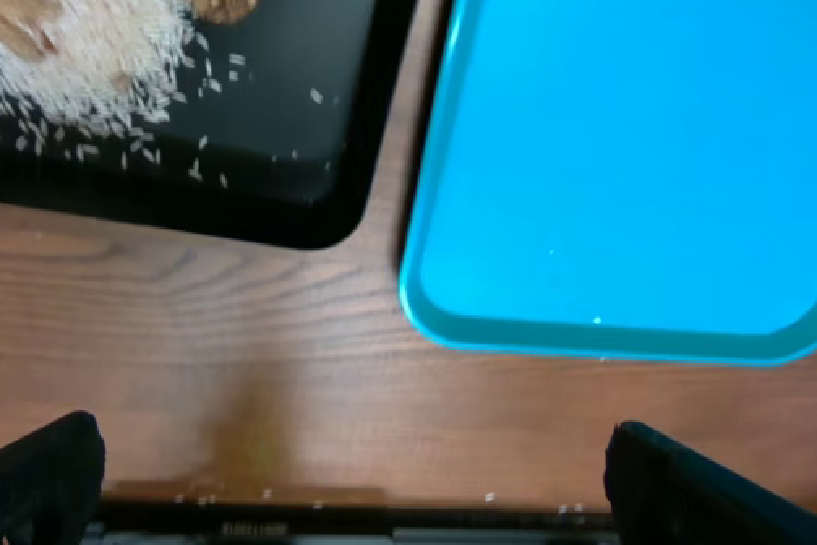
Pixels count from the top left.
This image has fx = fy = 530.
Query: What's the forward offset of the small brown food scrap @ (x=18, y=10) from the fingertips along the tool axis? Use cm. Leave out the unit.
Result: 16.3
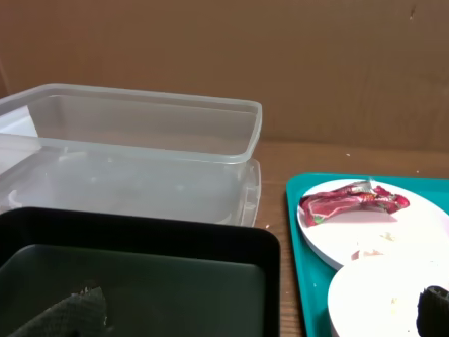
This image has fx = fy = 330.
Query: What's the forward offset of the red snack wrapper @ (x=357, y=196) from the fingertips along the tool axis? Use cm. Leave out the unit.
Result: 27.4
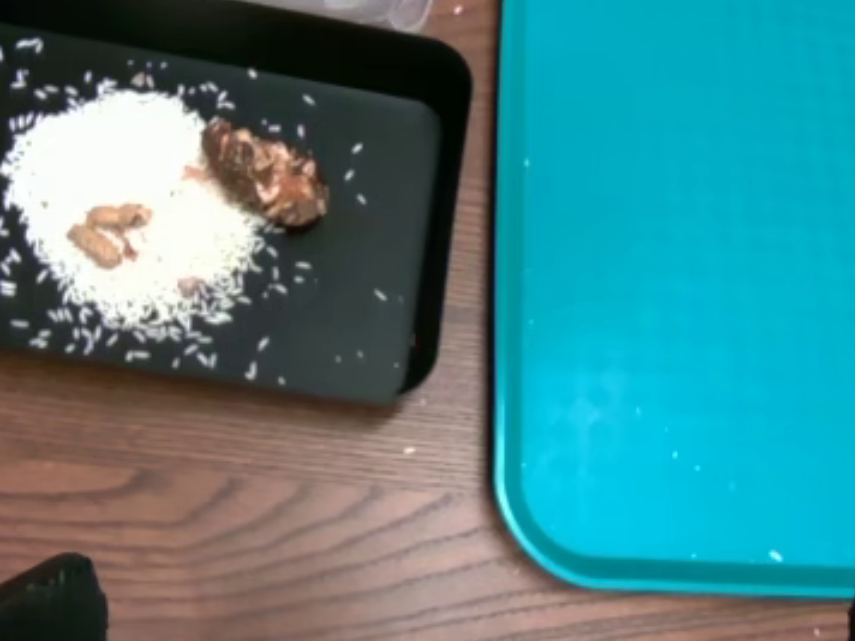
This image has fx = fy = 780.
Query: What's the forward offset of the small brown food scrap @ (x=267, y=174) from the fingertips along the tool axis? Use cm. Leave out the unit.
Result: 28.5
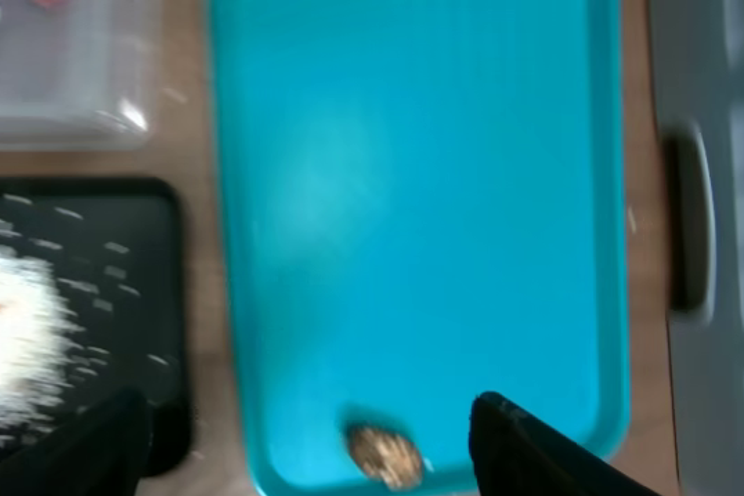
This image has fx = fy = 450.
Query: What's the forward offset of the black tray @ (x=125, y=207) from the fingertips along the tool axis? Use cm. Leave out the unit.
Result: 21.0
